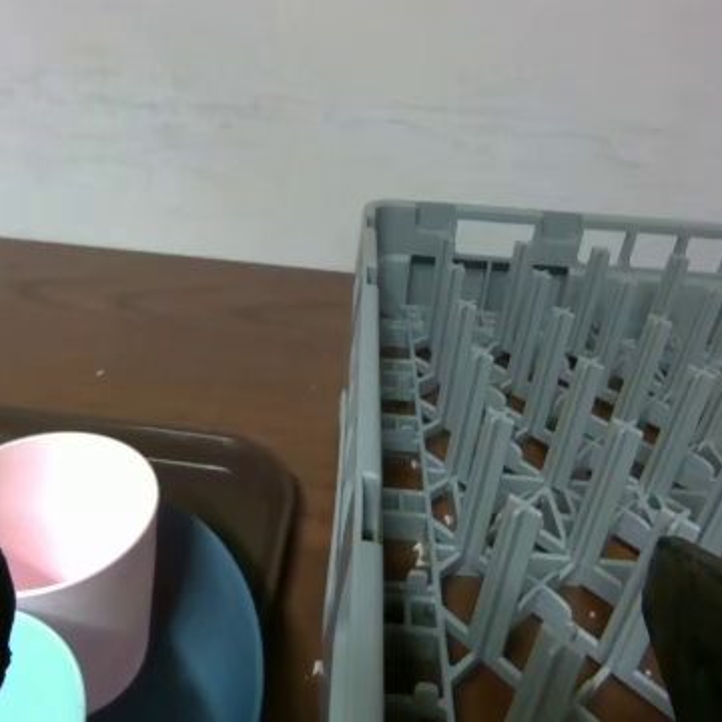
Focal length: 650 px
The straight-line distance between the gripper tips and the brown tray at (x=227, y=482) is 26.7 cm.
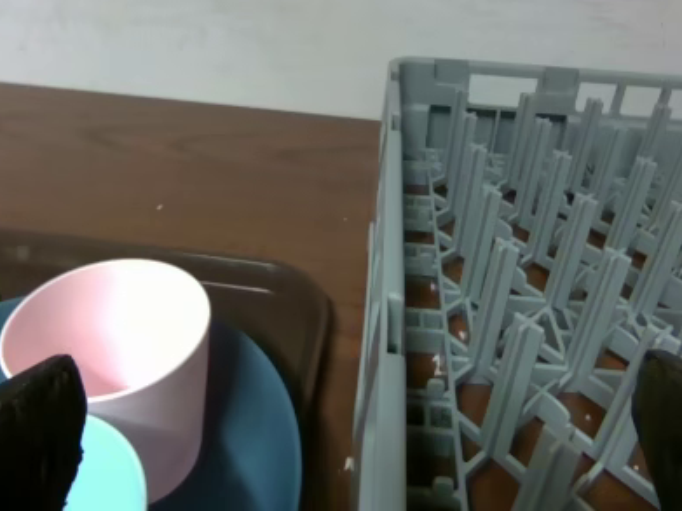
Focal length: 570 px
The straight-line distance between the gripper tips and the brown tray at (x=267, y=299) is 27.0 cm.
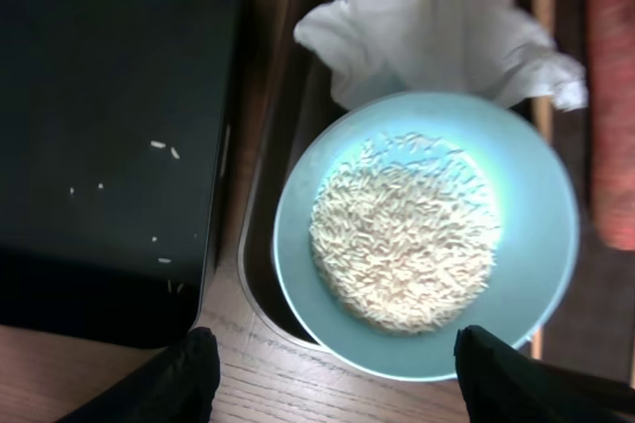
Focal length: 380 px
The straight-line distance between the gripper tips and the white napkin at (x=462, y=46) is 14.5 cm.
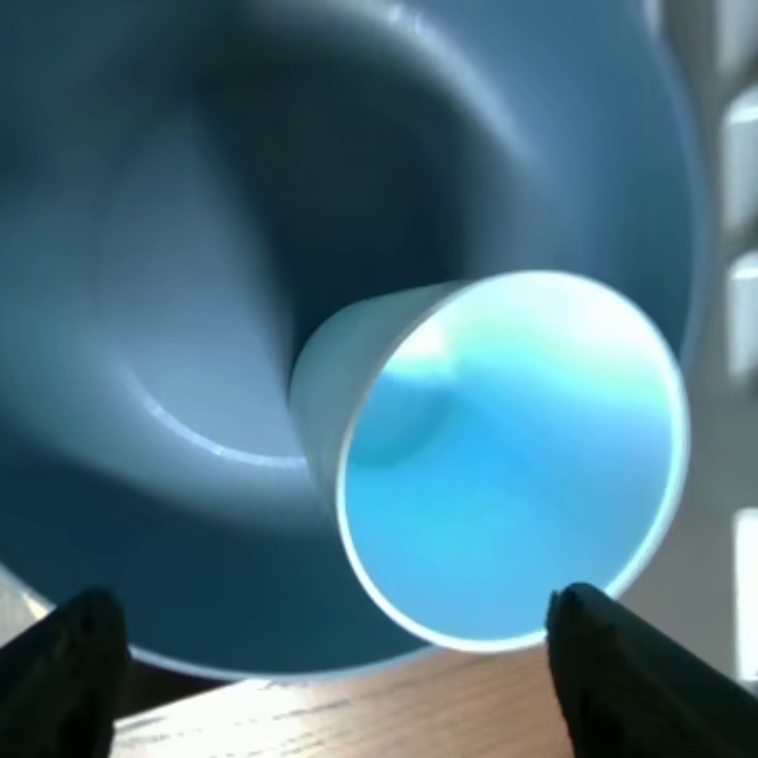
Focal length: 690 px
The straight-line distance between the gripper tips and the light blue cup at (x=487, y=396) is 11.0 cm.
